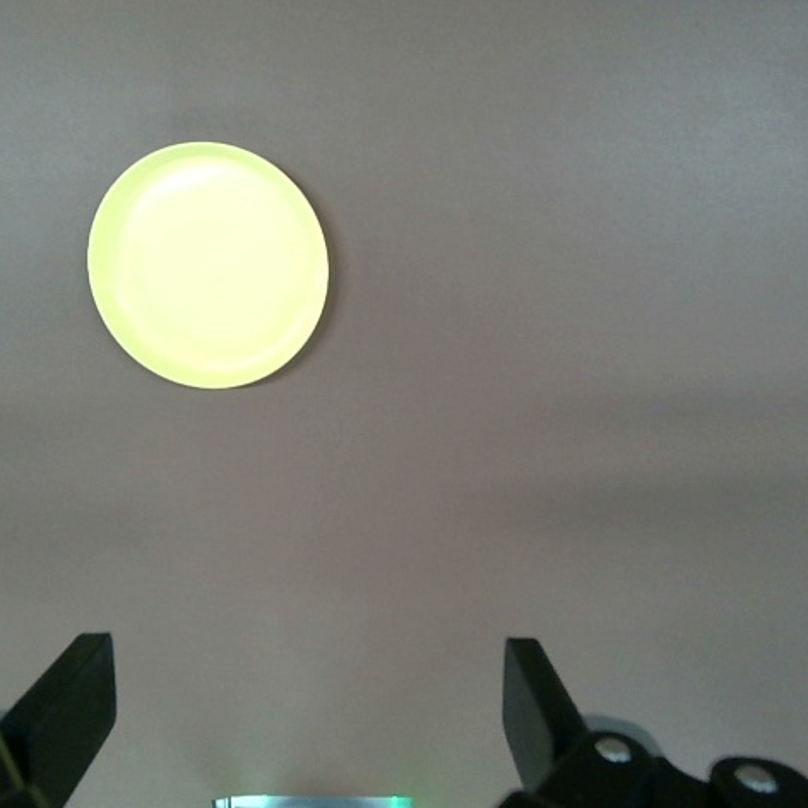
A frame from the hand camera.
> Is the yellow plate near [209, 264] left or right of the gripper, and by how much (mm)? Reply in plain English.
Around 104 mm left.
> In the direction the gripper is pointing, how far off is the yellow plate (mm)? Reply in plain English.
375 mm or so.
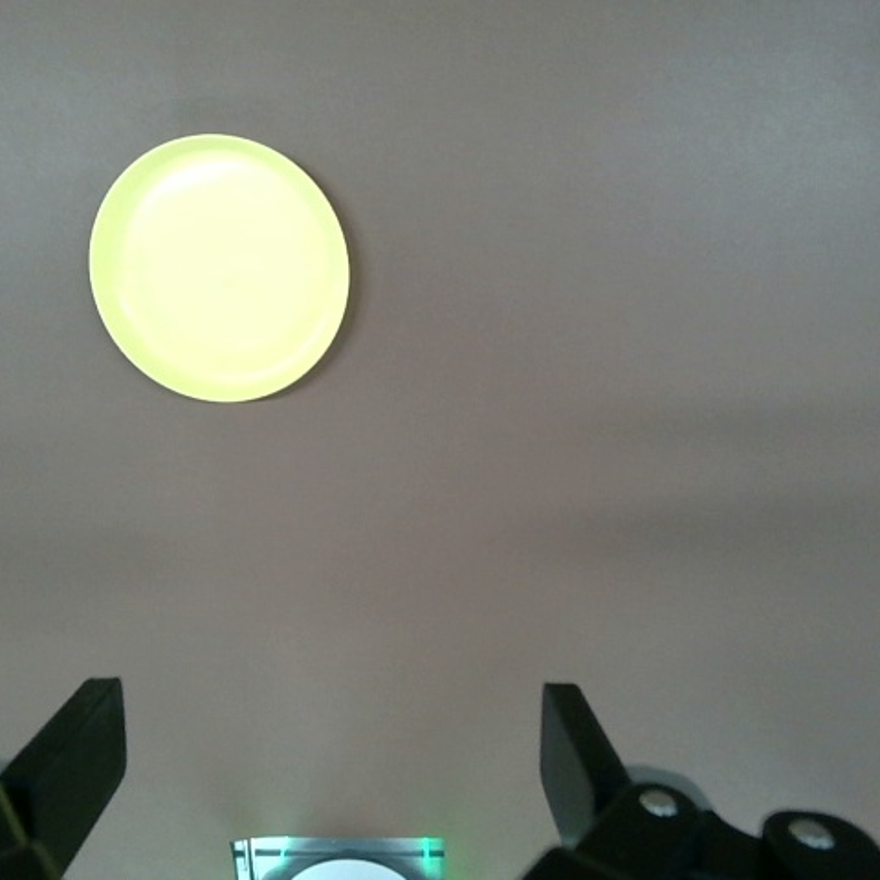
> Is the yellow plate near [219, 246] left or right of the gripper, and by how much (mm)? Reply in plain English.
Around 107 mm left.
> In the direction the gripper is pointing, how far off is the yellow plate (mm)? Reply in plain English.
369 mm or so.
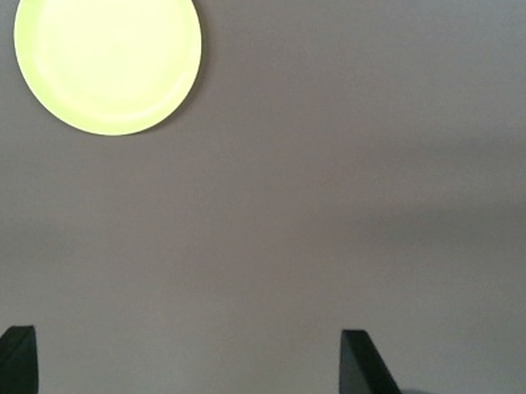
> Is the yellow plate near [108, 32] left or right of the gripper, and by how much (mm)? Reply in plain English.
Around 106 mm left.
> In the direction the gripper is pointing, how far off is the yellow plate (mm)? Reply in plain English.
374 mm or so.
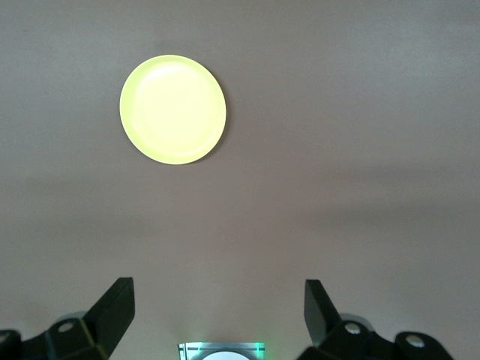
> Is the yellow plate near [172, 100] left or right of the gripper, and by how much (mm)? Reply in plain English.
Around 108 mm left.
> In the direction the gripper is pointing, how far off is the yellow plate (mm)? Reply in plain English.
369 mm or so.
